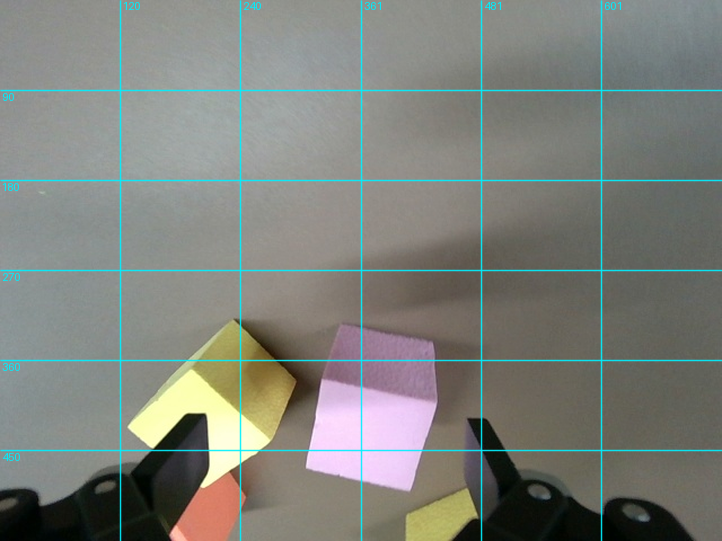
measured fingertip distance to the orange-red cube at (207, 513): 191 millimetres.
